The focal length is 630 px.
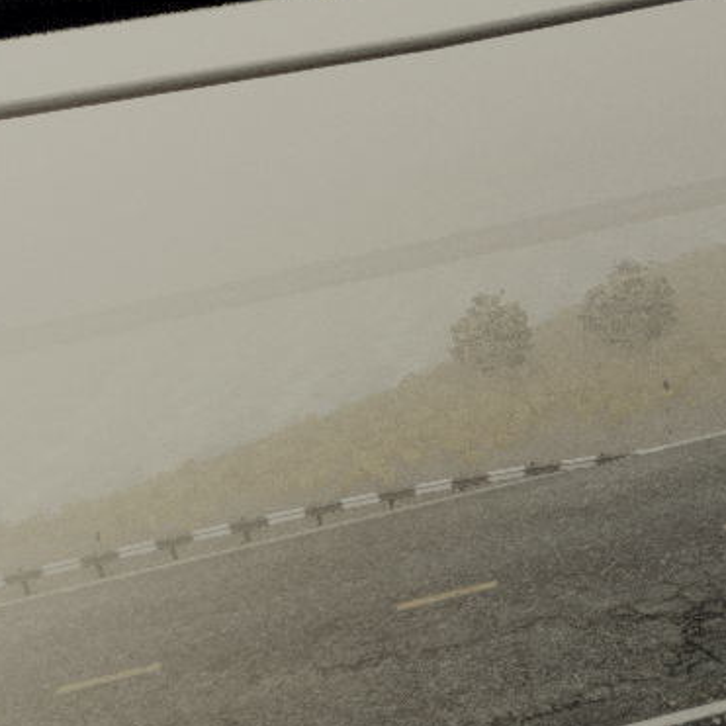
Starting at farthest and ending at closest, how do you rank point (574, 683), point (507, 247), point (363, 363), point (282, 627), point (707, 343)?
1. point (507, 247)
2. point (363, 363)
3. point (707, 343)
4. point (282, 627)
5. point (574, 683)

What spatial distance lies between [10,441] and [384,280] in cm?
2468

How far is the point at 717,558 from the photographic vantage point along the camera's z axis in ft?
45.3

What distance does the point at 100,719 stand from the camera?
13222 millimetres

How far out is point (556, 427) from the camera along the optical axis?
66.8ft

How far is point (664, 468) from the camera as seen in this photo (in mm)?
17000

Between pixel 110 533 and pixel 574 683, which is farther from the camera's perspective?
pixel 110 533

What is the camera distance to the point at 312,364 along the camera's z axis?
31214mm

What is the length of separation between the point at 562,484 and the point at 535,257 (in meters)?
26.8

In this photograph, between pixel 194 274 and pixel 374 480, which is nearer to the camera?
pixel 374 480

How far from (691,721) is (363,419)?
13767mm

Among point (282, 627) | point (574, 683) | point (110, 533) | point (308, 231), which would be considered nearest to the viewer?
point (574, 683)

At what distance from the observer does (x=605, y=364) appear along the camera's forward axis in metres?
23.5

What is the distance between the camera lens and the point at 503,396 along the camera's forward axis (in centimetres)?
2337

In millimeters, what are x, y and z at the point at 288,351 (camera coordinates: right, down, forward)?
(-4031, -803, 33923)

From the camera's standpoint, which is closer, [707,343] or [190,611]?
[190,611]

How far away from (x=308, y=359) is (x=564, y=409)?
14.4 metres

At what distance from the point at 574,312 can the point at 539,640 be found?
62.1 feet

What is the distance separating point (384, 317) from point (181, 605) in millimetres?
22537

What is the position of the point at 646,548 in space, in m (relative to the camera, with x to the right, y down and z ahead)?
(6.18, 3.94, 14.45)

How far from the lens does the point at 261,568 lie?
54.3 ft

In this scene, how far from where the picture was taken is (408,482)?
756 inches
